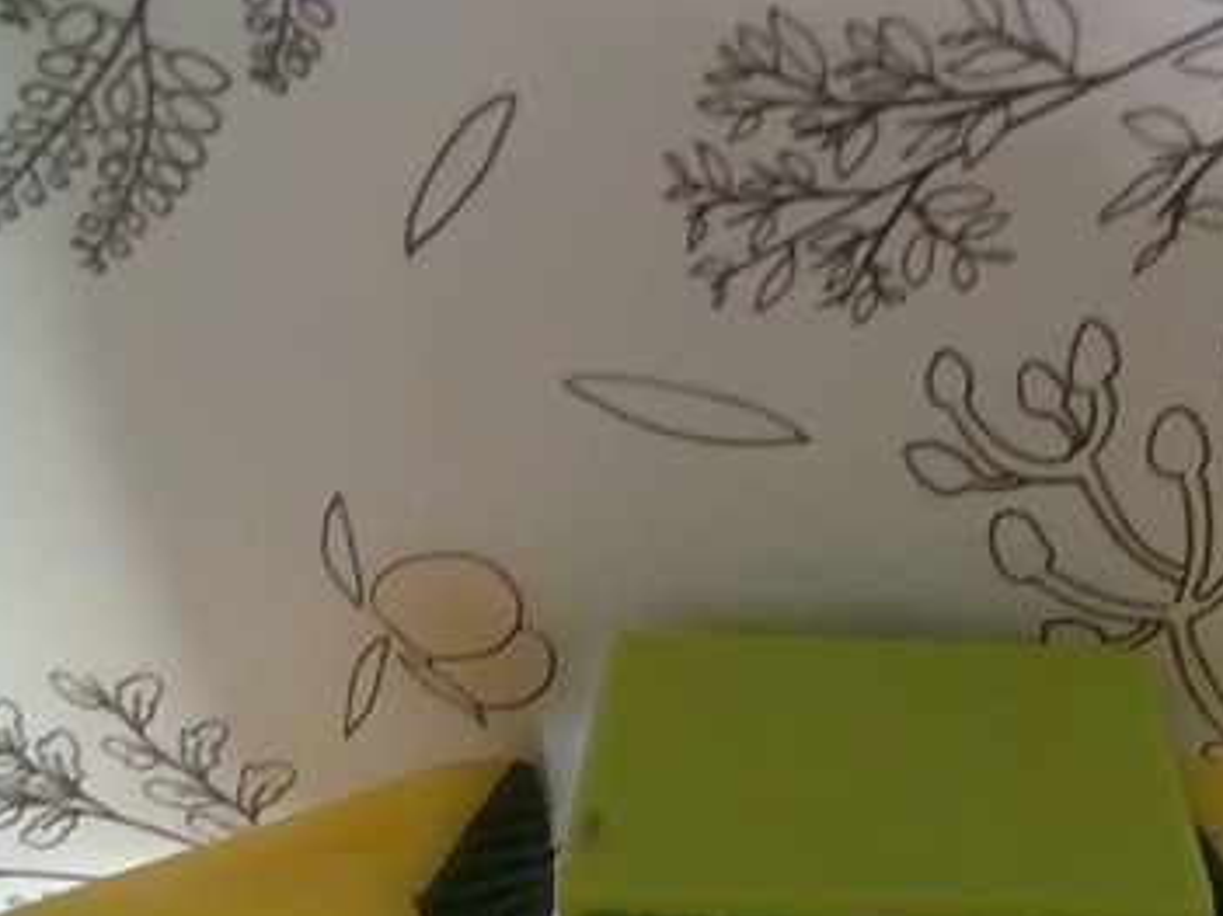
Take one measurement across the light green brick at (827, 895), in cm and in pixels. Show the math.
True size ≈ 3.2 cm
Endpoints: (562, 895), (1210, 895)
Size in pixels = 1210 - 562 = 648 px
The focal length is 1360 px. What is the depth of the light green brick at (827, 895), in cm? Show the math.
Depth = focal length * true size / size in pixels = 1360 * 3.2 / 648 = 6.7 cm
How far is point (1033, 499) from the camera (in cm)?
8.1
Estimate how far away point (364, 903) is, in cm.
7.0
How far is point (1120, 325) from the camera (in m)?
0.075
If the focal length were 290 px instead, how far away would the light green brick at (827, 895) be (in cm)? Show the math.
Depth = focal length * true size / size in pixels = 290 * 3.2 / 648 = 1.4 cm
